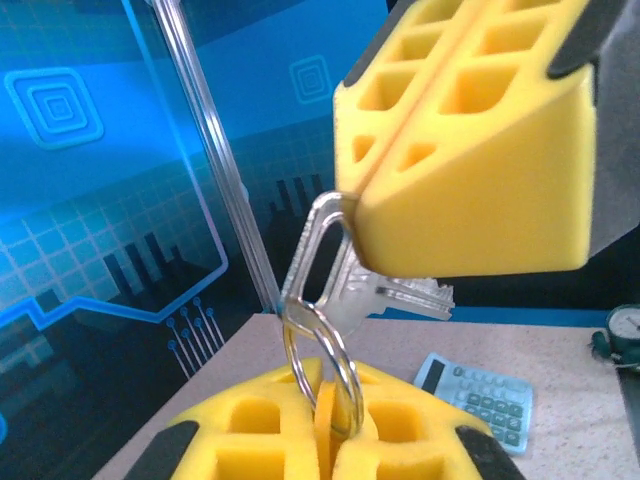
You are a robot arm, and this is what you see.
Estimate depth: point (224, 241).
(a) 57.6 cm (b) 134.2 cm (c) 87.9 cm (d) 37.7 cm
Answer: c
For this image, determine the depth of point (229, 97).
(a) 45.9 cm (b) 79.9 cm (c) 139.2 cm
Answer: b
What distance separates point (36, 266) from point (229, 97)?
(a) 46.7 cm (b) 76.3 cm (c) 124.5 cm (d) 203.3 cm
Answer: a
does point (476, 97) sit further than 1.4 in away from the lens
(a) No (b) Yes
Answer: b
